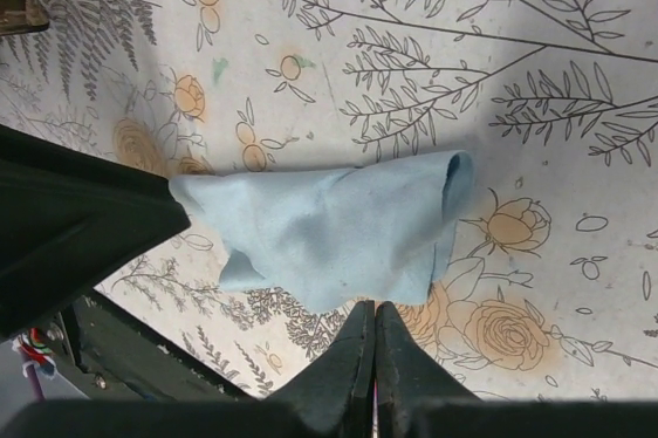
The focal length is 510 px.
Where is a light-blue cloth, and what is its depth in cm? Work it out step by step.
Location: (338, 234)
Opposite edges: (320, 171), (333, 308)
Size in pixels = √((333 − 320)² + (308 − 171)²) = 138 px
True size ≈ 4.9 cm
Distance = focal length × true size ÷ size in pixels = 510 × 4.9 ÷ 138 = 18.1 cm
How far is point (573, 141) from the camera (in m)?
0.130
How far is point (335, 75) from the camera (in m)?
0.161
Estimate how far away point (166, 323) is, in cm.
29.4
